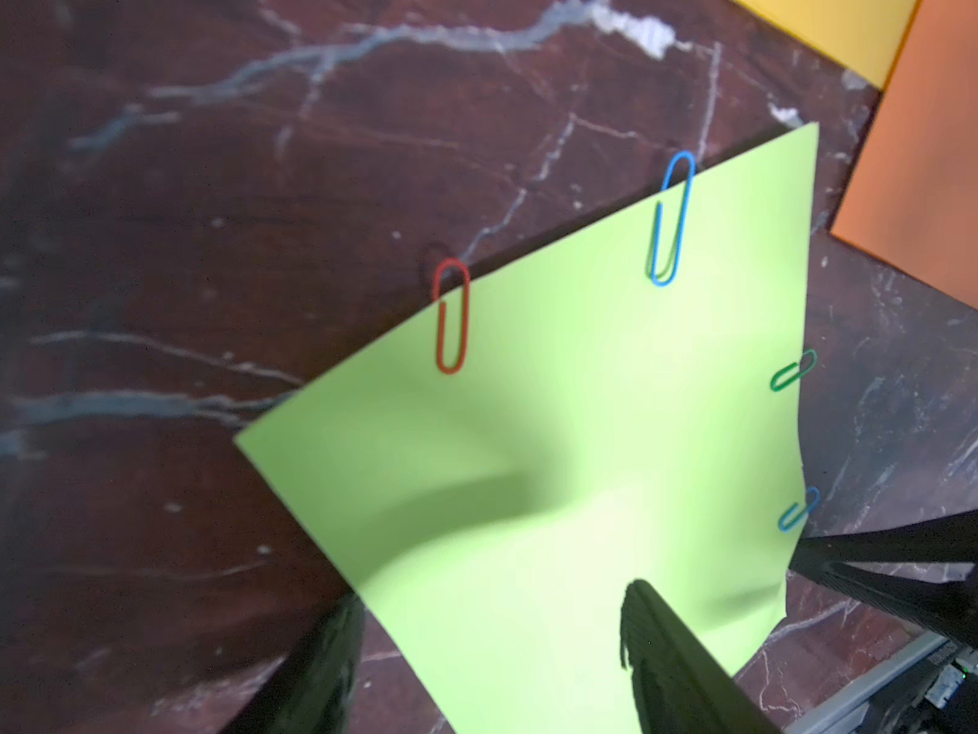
Question: If a radar at the camera scanned the scene, which of the red paperclip seen at 449,370 or the green paperclip seen at 775,386 would give the shorter echo delay?
Answer: The red paperclip.

Question: Would the red paperclip seen at 449,370 take up more of the picture if it were relocated to the green paperclip seen at 775,386's position?
Answer: No.

Question: Going to the red paperclip seen at 449,370 after the lime green document seen at 600,462, would the gripper head left or right?
Answer: Left.

Question: In the camera image, which one lacks the other on its left side: the green paperclip seen at 775,386 or the lime green document seen at 600,462?
Answer: The lime green document.

Question: From the camera's view, which way, right or left, would the gripper need to slide to meet the green paperclip seen at 775,386?
Answer: Right.

